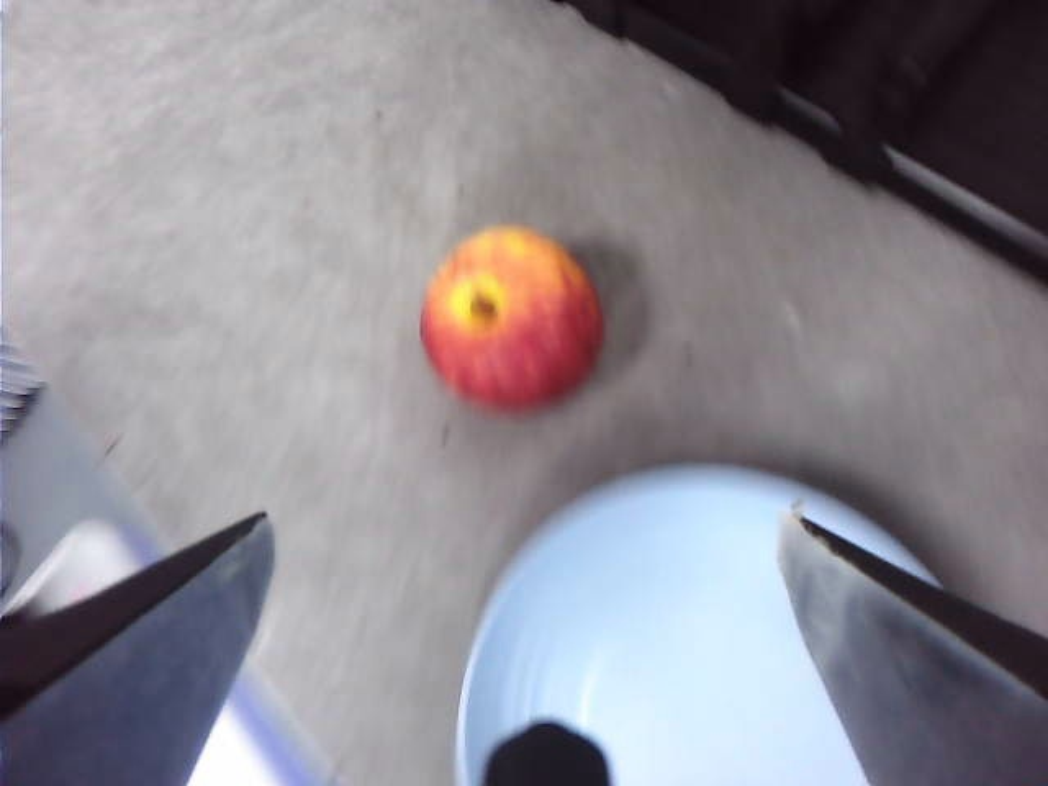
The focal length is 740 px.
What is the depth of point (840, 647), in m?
0.112
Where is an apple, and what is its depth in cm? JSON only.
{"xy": [511, 318], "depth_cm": 28.6}
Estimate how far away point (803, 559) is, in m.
0.124
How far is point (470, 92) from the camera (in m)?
0.390
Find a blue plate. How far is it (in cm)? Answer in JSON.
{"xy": [688, 624], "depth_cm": 30.4}
